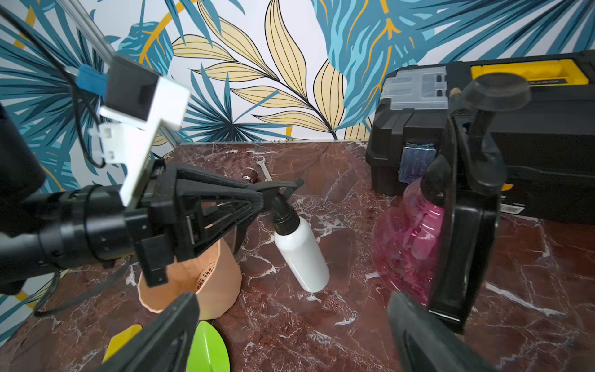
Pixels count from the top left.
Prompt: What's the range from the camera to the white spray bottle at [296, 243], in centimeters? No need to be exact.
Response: 26

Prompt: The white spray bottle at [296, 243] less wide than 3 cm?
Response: nope

